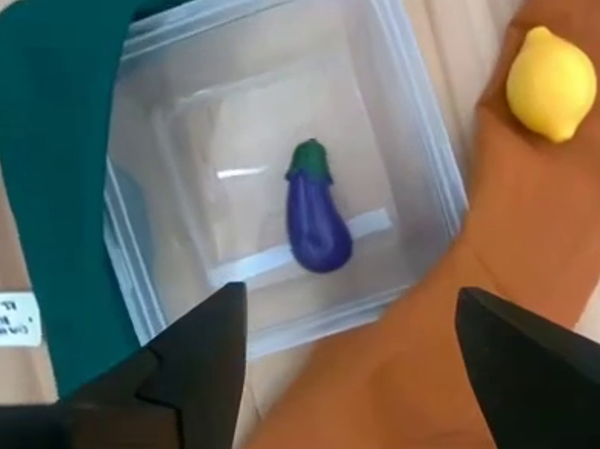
### how much left or right till im lined up with the orange cloth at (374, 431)
(A) left by 3 centimeters (B) right by 3 centimeters
(B)

### Please report the left/right offset of the yellow lemon from the gripper.
(A) left by 12 centimeters (B) right by 12 centimeters
(B)

### How far off is the purple eggplant from the hand's fingertips?
(A) 61 centimeters (B) 16 centimeters (C) 118 centimeters (D) 32 centimeters
(B)

